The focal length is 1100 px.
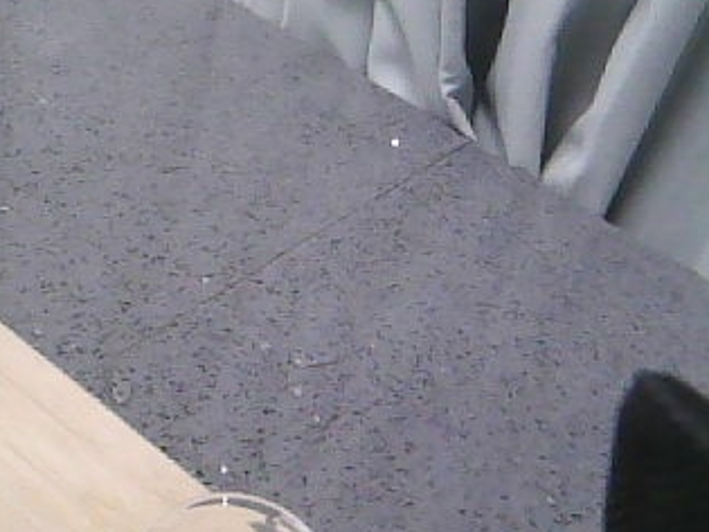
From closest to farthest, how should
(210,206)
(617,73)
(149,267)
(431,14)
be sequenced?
(149,267)
(210,206)
(617,73)
(431,14)

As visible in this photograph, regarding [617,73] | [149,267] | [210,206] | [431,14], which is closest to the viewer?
[149,267]

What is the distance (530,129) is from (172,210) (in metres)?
0.221

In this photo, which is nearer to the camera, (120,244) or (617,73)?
(120,244)

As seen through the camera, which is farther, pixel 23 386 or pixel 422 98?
pixel 422 98

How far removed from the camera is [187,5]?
681 mm

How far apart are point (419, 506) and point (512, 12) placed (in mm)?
296

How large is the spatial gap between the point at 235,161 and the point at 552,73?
181 mm

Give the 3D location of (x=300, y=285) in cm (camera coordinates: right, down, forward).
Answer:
(-2.4, 0.8, 49.2)

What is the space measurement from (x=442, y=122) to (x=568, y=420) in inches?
9.18

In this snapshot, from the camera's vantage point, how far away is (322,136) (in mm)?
601

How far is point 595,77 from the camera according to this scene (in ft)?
1.962

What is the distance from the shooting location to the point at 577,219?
607 millimetres

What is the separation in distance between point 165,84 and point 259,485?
27.5 centimetres

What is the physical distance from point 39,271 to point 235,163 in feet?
0.454

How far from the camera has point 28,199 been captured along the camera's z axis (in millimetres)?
483

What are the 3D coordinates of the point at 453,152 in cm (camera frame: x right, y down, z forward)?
(5.6, -6.5, 62.8)

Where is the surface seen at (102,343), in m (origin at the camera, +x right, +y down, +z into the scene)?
(-0.098, 0.030, 0.428)

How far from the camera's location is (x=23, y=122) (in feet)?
1.732

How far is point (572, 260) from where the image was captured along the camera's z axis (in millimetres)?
574

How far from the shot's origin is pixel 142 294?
45.7cm

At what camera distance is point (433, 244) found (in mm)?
549
